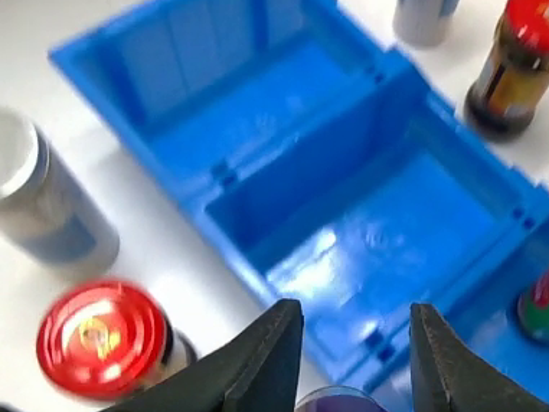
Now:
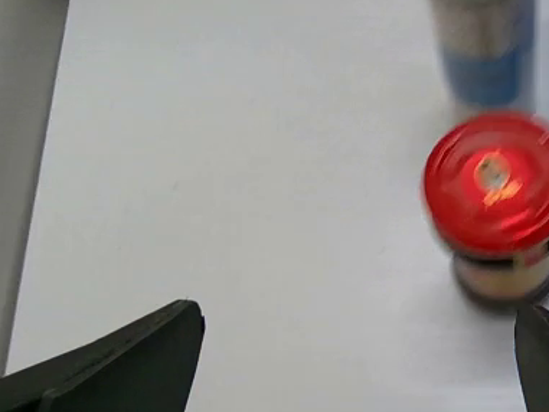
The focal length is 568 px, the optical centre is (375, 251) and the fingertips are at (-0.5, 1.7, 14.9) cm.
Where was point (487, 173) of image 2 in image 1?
[90, 336]
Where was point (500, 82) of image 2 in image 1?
[77, 240]
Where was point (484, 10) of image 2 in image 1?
[29, 205]
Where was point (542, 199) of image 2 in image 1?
[141, 334]
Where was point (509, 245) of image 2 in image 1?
[133, 378]
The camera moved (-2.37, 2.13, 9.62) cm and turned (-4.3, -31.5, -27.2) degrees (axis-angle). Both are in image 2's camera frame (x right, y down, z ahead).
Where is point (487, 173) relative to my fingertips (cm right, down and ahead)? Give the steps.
Match in image 1: (90, 336)
Lens distortion: small
With the camera's turn undone = (90, 336) rotated by (4.3, 31.5, 27.2) degrees = (416, 232)
Parallax in x = 416 − 487 = -71 px
Pixels from centre = 416 − 375 = 41 px
Depth = (focal length × move right − pixels from centre × move ahead) / parallax = (568 × (-2.37) − 41 × 9.62) / (-71) = (-1346.16 − 394.42) / (-71) = -1740.58 / (-71) = 24.5 cm
Right of the camera = (x − centre x) × depth / focal length = (487 − 375) × 24.5 / 568 = 4.8 cm
Down from the camera = (y − centre y) × depth / focal length = (173 − 251) × 24.5 / 568 = -3.4 cm
From the fingertips = (right, down, depth) − fingertips = (4.8, -3.4, 24.5) − (-0.5, 1.7, 14.9) = (5.3, -5.1, 9.6) cm
Between the fingers? no
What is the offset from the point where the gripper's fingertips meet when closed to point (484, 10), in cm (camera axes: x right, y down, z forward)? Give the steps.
Match in image 1: (29, 205)
Lens distortion: small
With the camera's turn undone = (29, 205) rotated by (4.3, 31.5, 27.2) degrees = (424, 105)
Parallax in y = 105 − 10 = 95 px
Pixels from centre = 105 − 251 = -146 px
Depth = (focal length × move down − pixels from centre × move ahead) / parallax = (568 × 2.13 − (-146) × 9.62) / 95 = (1209.84 − (-1404.52)) / 95 = 2614.36 / 95 = 27.5 cm
Right of the camera = (x − centre x) × depth / focal length = (484 − 375) × 27.5 / 568 = 5.3 cm
Down from the camera = (y − centre y) × depth / focal length = (10 − 251) × 27.5 / 568 = -11.7 cm
From the fingertips = (right, down, depth) − fingertips = (5.3, -11.7, 27.5) − (-0.5, 1.7, 14.9) = (5.8, -13.4, 12.6) cm
Between the fingers? no
